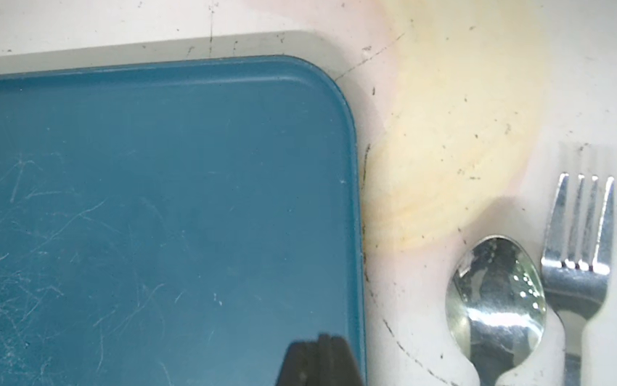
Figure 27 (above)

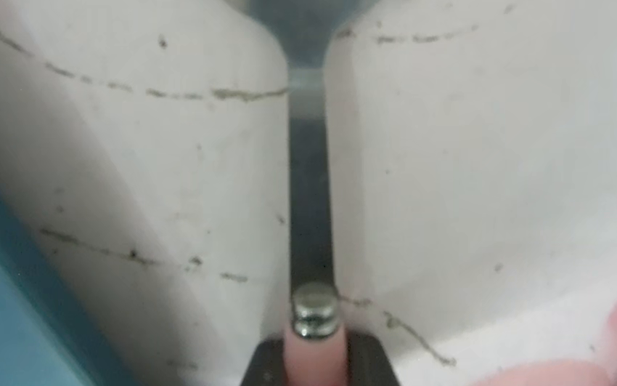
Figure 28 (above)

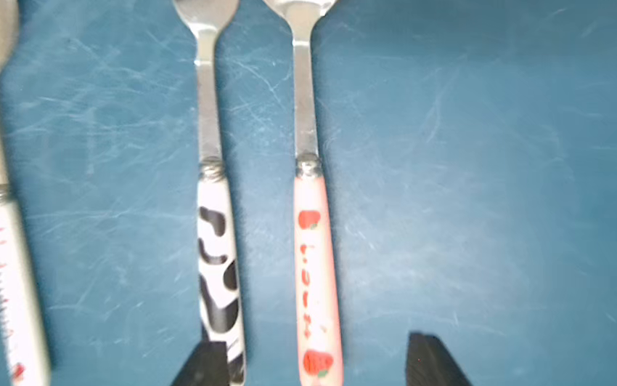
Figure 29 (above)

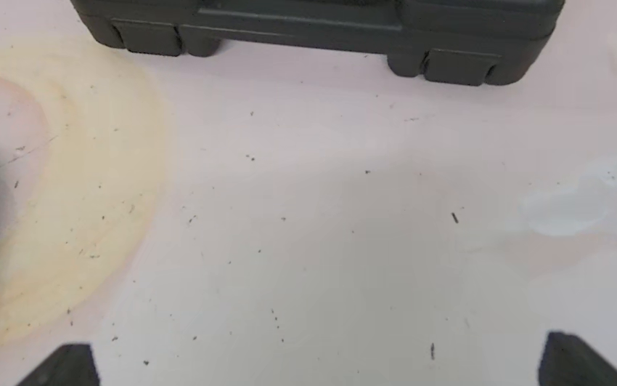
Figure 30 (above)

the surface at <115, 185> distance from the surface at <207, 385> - 9 centimeters
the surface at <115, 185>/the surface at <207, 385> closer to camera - The surface at <207, 385>
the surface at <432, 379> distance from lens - 20 centimeters
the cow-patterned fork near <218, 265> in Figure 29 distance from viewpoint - 18 centimeters
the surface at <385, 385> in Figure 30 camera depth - 20 centimeters
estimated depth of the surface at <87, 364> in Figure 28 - 9 centimeters
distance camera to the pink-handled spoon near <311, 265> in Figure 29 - 18 centimeters
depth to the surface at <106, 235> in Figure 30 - 22 centimeters
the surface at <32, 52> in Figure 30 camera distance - 26 centimeters
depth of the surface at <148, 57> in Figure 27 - 24 centimeters
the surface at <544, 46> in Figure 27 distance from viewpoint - 19 centimeters
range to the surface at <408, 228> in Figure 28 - 9 centimeters
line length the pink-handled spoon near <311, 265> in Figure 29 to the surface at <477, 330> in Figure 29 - 6 centimeters
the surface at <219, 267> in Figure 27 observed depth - 24 centimeters
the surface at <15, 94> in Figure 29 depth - 18 centimeters
